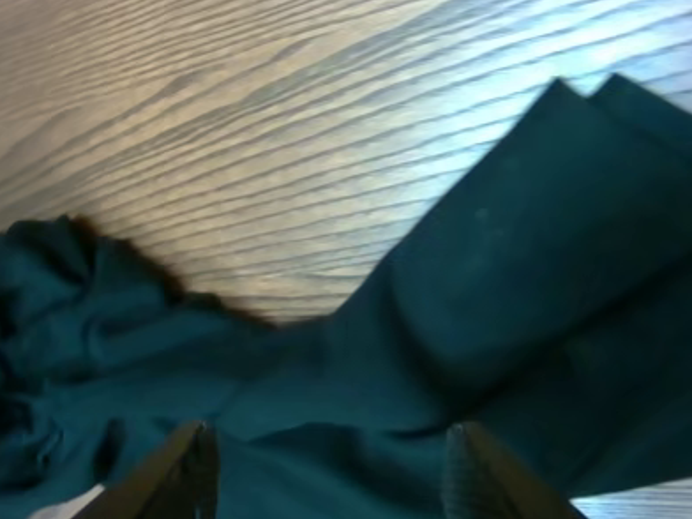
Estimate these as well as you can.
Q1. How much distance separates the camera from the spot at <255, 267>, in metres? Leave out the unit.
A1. 0.322

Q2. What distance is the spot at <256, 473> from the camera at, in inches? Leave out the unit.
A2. 12.0

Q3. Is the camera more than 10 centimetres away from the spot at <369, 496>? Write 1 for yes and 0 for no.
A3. 1

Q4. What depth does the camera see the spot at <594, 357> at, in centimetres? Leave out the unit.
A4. 24.5

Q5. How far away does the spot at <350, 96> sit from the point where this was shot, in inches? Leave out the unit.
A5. 11.1

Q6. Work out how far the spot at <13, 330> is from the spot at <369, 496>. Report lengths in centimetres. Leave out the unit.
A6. 23.8

